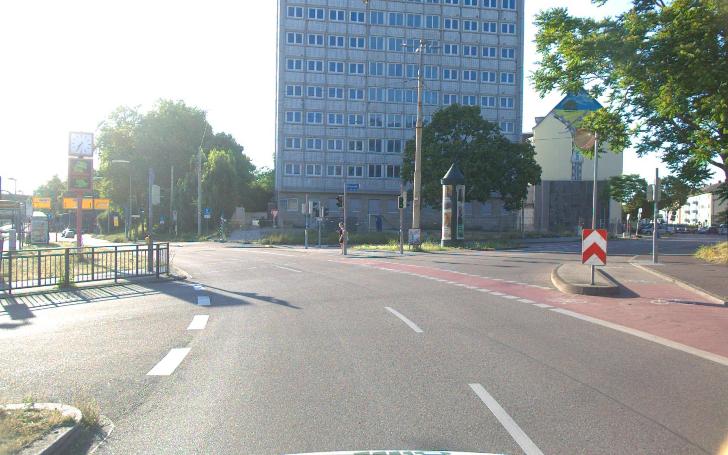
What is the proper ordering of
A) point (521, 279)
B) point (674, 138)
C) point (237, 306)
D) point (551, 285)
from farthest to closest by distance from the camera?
point (674, 138) > point (521, 279) > point (551, 285) > point (237, 306)

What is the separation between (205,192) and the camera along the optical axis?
67.6 metres

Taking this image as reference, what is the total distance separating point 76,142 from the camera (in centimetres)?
2613

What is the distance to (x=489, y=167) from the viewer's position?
50.2 m

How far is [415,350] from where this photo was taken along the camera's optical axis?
7.61 metres

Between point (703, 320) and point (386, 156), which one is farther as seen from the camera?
point (386, 156)

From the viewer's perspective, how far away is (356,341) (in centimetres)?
815

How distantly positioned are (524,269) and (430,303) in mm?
9145

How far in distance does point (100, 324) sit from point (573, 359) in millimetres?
7266

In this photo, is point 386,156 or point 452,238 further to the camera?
point 386,156

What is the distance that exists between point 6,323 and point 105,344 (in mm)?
3244

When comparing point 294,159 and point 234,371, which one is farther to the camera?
point 294,159

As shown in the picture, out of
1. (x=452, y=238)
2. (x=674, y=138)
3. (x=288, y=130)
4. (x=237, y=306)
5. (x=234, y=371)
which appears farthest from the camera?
(x=288, y=130)

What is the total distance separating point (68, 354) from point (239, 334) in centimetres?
219

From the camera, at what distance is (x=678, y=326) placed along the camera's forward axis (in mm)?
9121

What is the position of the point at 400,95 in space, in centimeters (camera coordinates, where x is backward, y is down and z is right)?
(-6896, -1381, 344)

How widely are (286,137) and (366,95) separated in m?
9.97

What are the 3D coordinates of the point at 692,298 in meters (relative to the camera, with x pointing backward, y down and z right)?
(-11.96, 1.40, 6.31)

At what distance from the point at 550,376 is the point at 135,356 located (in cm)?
480

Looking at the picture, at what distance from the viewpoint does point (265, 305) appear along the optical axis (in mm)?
12028

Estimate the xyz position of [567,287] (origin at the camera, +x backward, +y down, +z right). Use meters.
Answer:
(-13.70, 1.37, 4.43)

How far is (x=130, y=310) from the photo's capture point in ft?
37.4

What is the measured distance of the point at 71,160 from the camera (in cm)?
2602
